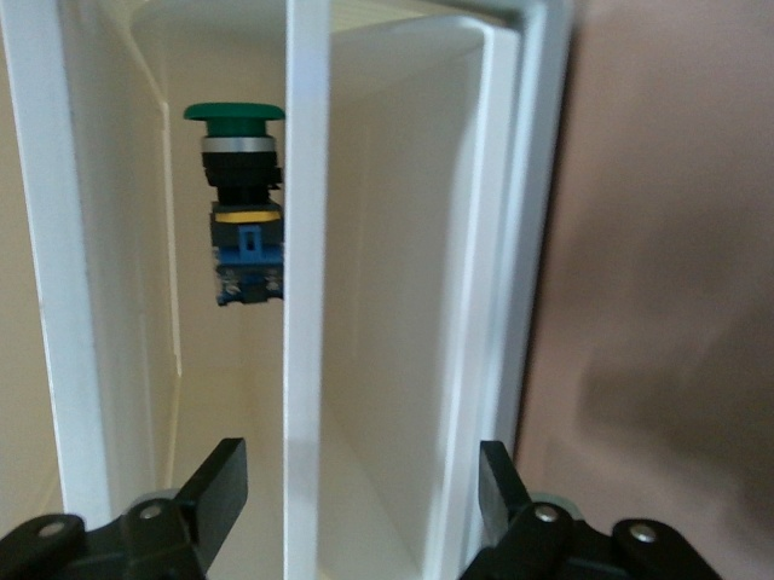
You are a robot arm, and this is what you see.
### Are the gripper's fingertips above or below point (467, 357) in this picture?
below

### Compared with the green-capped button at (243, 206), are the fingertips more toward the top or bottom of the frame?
bottom

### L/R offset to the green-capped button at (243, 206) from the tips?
4.0 cm to the left

